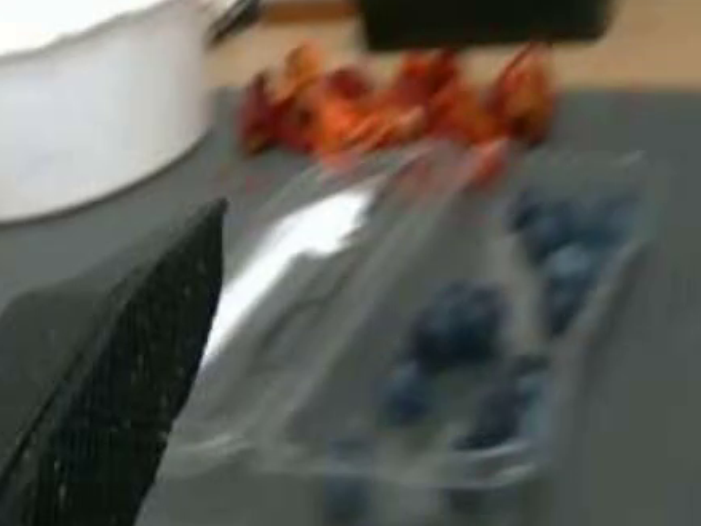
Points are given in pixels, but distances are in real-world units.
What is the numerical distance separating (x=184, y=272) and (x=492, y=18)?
1.908 ft

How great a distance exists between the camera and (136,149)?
21.76 inches

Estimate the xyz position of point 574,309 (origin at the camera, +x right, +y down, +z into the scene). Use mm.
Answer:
(94, 15, 316)

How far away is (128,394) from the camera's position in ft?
0.311

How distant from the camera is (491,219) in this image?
0.418 m

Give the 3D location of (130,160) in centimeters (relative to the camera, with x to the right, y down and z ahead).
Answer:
(-14.5, -5.3, 55.3)

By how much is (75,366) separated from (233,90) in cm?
63.2

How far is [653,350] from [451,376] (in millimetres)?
83

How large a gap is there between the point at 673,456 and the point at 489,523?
0.066 m

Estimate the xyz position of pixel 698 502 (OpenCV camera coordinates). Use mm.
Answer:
(112, 58, 239)

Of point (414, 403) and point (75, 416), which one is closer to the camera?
point (75, 416)

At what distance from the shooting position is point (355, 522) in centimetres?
27.2

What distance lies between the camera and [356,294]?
385 millimetres

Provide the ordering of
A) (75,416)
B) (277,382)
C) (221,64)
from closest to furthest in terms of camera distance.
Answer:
(75,416), (277,382), (221,64)

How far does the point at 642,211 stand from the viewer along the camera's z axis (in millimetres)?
387

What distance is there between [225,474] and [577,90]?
0.354m

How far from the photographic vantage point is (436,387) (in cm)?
31.4

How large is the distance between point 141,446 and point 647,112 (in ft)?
1.504

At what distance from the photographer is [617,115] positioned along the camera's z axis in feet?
1.622

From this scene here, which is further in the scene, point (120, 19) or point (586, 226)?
point (120, 19)

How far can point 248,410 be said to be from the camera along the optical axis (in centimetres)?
33.3

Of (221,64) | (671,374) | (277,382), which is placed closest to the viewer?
(671,374)
